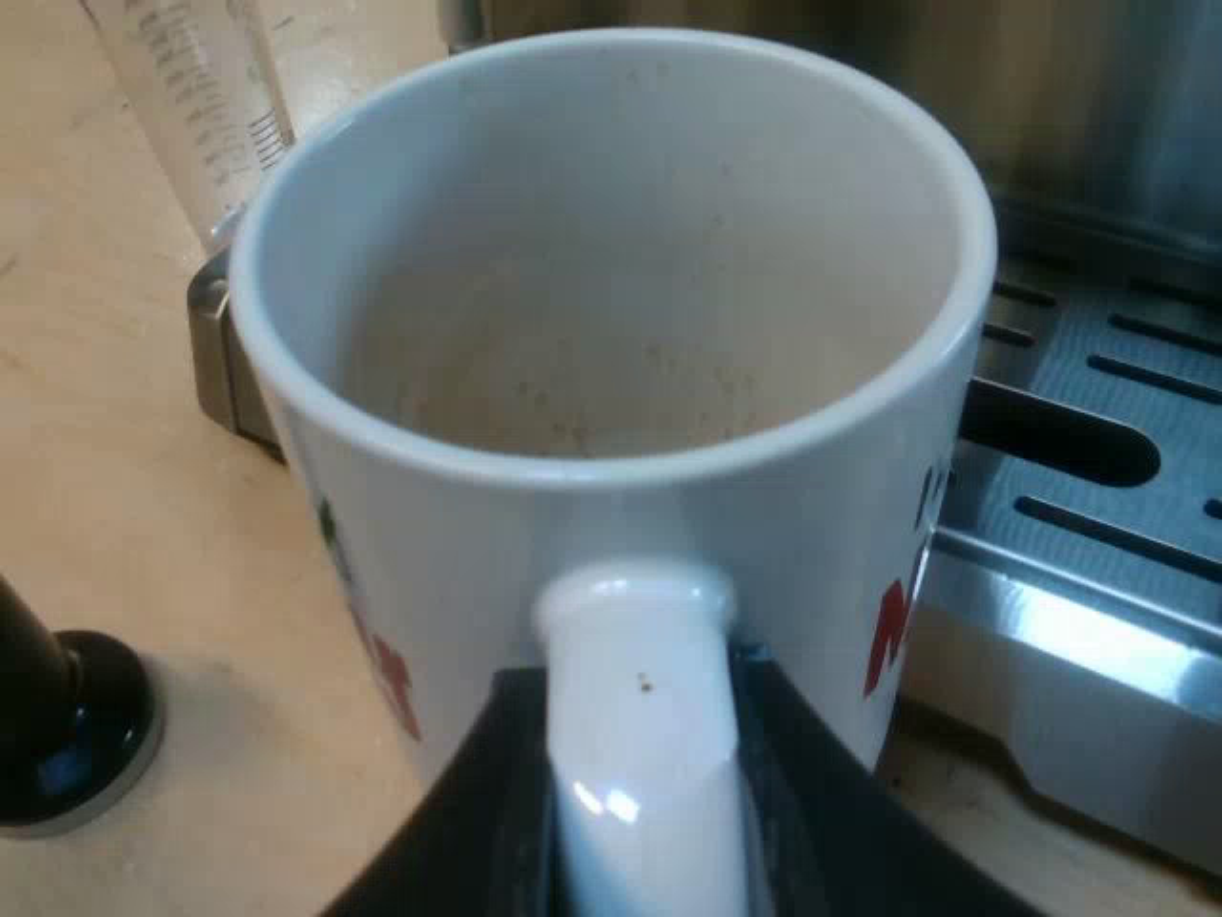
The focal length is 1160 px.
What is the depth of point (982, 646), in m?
0.23
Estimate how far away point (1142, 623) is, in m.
0.22
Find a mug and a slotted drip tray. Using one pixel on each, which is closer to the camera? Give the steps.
Mug: at (608, 314), depth ~ 17.9 cm
Slotted drip tray: at (1066, 631), depth ~ 22.2 cm
Compare the depths: 17.9 < 22.2
Closer to the camera: mug
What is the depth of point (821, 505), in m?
0.11
